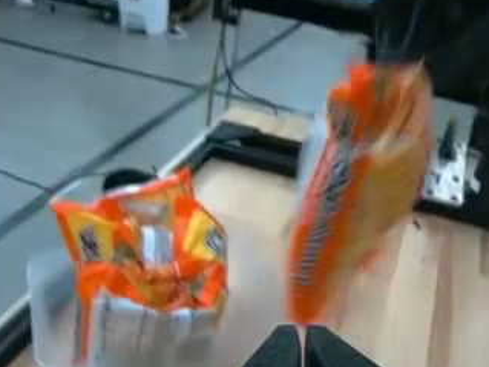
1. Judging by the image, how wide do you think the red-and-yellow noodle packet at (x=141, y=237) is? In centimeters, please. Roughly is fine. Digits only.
10
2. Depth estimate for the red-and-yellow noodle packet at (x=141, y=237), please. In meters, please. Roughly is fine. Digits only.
0.37
